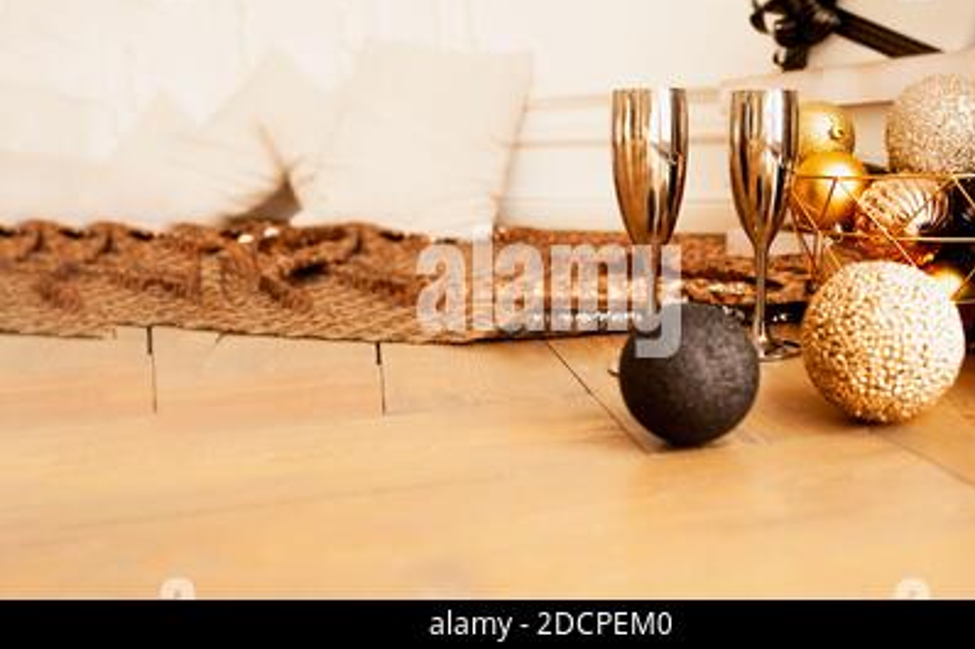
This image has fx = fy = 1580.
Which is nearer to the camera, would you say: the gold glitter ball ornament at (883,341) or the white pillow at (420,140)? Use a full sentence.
In the comparison between the gold glitter ball ornament at (883,341) and the white pillow at (420,140), the closer to the camera is the gold glitter ball ornament.
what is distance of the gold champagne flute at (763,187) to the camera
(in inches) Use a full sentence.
The estimated depth of the gold champagne flute at (763,187) from the camera is 51.5 in.
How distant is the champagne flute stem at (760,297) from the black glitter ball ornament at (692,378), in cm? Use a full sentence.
The straight-line distance between the black glitter ball ornament at (692,378) and the champagne flute stem at (760,297) is 27.0 cm.
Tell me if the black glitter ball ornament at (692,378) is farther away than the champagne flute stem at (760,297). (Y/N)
N
